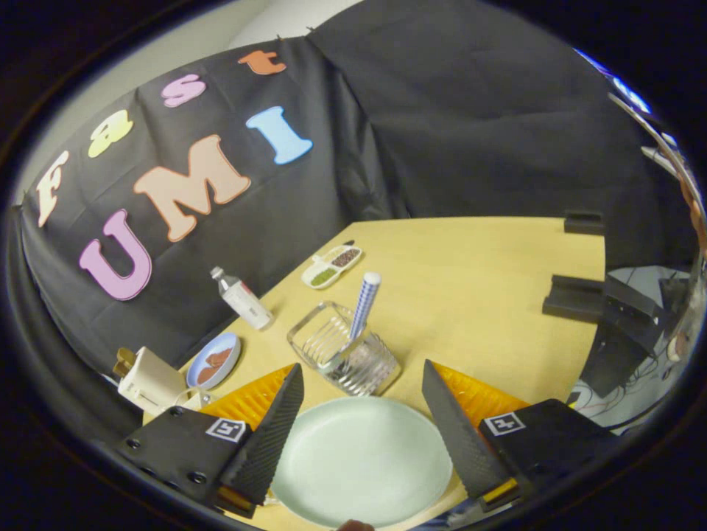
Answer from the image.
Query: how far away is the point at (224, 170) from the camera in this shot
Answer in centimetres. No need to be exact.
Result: 73 centimetres
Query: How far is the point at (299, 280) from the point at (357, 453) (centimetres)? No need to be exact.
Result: 57 centimetres
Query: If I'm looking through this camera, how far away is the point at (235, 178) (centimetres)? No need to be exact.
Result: 76 centimetres
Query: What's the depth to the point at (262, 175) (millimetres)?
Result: 808 millimetres
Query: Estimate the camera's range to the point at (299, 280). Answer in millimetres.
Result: 695 millimetres
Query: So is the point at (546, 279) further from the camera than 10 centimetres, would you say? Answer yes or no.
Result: yes
